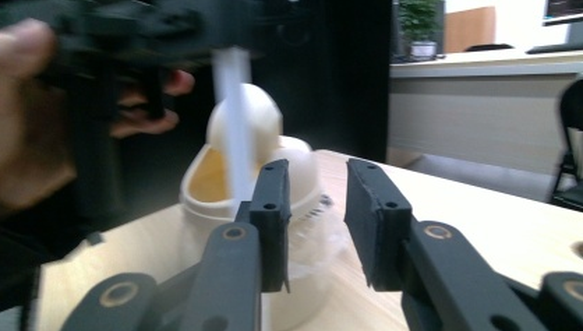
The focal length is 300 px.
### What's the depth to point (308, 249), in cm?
26.3 cm

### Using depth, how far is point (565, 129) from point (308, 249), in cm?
95.7 cm

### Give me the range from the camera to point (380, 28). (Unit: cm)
129.5 cm

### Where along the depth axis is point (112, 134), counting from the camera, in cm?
17.7 cm

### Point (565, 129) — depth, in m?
0.835 m

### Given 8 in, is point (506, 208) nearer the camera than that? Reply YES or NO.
NO

